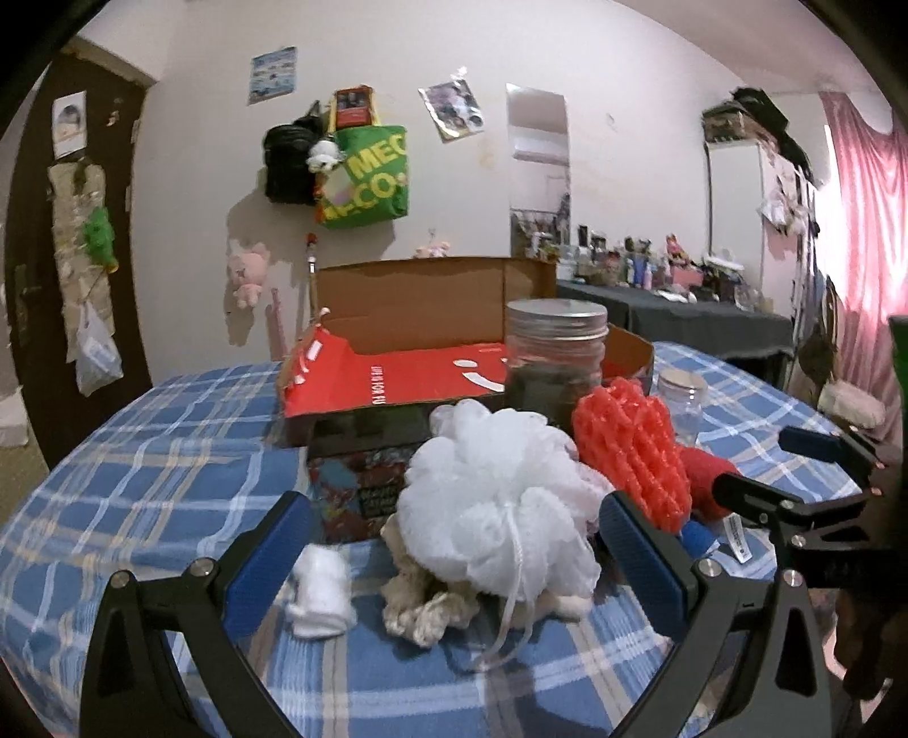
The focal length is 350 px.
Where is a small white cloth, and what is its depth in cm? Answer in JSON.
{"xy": [323, 611], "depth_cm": 11.9}
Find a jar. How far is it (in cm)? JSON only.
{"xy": [556, 339], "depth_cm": 16.3}
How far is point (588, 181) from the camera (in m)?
1.310
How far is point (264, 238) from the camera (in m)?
1.151
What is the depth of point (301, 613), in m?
0.117
